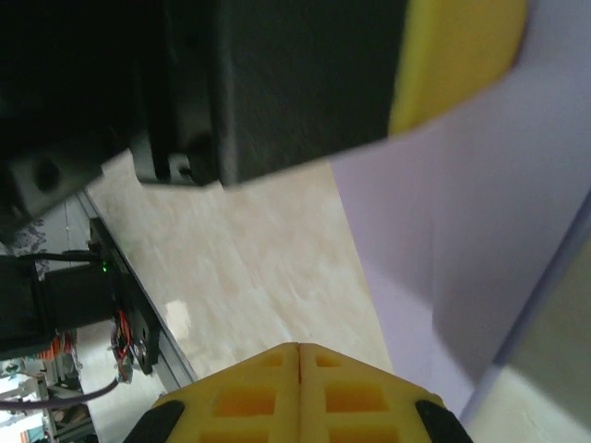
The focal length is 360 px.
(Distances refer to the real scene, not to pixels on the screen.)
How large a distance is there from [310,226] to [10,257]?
316mm

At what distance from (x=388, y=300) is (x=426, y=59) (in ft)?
0.263

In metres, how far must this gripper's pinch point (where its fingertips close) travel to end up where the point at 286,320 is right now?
0.075

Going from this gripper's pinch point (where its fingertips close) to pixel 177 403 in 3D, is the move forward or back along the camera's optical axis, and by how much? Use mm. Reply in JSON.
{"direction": "back", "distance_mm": 30}

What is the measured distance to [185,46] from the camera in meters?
0.067

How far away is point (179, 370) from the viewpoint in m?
0.295

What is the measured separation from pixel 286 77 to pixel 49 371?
4.608ft

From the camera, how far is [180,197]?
23.9cm

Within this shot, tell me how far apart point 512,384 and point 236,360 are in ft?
0.505

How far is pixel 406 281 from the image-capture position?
0.114m

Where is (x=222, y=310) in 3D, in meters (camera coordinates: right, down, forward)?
(-0.044, 0.051, 0.217)

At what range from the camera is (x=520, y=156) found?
85 mm

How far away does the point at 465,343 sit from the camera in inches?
4.01

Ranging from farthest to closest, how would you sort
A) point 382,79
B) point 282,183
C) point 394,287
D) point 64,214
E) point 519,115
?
1. point 64,214
2. point 282,183
3. point 394,287
4. point 519,115
5. point 382,79

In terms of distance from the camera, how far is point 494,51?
7.3 centimetres

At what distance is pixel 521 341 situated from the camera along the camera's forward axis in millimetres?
91

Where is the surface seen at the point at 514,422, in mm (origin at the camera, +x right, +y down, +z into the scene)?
(58, 52, 95)

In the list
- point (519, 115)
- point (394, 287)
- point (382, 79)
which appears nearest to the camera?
point (382, 79)

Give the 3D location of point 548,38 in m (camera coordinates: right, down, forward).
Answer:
(0.054, -0.040, 0.077)

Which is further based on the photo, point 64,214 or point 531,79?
point 64,214

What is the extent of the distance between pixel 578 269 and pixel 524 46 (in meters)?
0.051

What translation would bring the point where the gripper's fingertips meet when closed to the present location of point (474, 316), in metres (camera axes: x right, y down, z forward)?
(0.048, -0.010, 0.006)

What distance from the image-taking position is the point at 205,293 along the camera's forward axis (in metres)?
0.231

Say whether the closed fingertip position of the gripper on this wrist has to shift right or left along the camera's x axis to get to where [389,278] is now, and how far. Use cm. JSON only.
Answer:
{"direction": "right", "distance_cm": 3.0}

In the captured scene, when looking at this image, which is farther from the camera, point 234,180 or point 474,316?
point 474,316

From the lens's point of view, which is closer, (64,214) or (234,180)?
(234,180)

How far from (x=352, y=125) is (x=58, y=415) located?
4.226 metres
